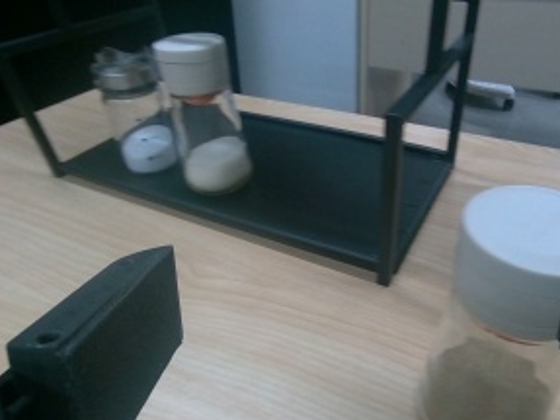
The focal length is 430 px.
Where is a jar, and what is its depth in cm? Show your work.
Pixel: (190, 53)
Edges: (186, 34), (225, 192)
Size in pixels = √((225 − 186)² + (192 − 34)²) = 163 px
Physical size ≈ 13.7 cm
Distance = focal length × physical size ÷ size in pixels = 430 × 13.7 ÷ 163 = 36.1 cm
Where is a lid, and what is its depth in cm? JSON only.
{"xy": [527, 223], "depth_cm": 15.9}
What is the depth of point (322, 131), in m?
0.511
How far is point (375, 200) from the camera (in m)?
0.398
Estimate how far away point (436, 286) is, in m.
0.313
